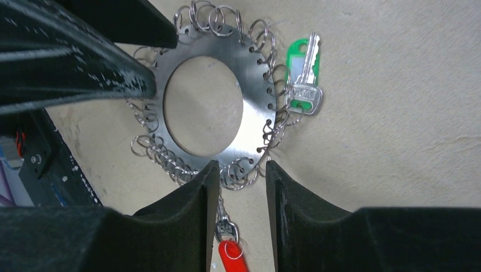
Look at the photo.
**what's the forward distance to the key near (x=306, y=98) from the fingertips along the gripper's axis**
0.045 m

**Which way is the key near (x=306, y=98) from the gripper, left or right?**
right

